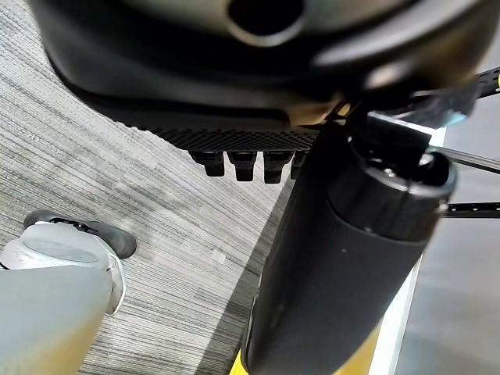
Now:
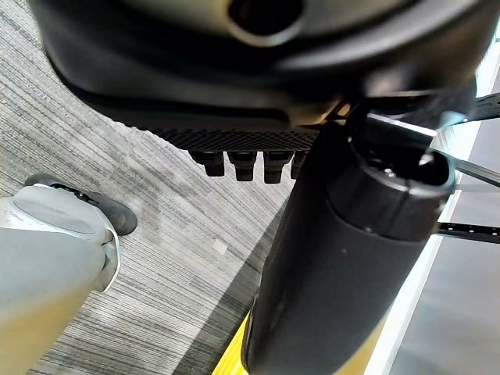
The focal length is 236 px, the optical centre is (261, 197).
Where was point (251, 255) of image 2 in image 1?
[250, 261]
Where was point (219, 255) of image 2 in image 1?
[219, 265]
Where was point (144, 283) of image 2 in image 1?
[151, 302]
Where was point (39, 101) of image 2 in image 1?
[28, 141]
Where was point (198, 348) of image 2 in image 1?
[210, 358]
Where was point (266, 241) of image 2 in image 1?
[264, 245]
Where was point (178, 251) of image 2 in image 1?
[179, 266]
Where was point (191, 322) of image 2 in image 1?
[201, 333]
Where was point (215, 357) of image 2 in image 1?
[227, 364]
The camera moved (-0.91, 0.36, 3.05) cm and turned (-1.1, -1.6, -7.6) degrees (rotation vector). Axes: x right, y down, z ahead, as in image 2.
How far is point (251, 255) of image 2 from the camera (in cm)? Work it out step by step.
In image 1: (250, 261)
Lens distortion: small
With the camera's turn undone = (250, 261) rotated by (1.1, 1.6, 7.6) degrees = (249, 255)
Disparity in x = 249 − 251 = -2 px, too small to triangulate
Estimated depth ≈ 72.0 cm
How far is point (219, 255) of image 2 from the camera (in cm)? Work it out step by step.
In image 1: (219, 265)
Lens distortion: small
With the camera's turn undone = (219, 265) rotated by (1.1, 1.6, 7.6) degrees = (218, 254)
Disparity in x = 218 − 219 = -1 px, too small to triangulate
Estimated depth ≈ 65.9 cm
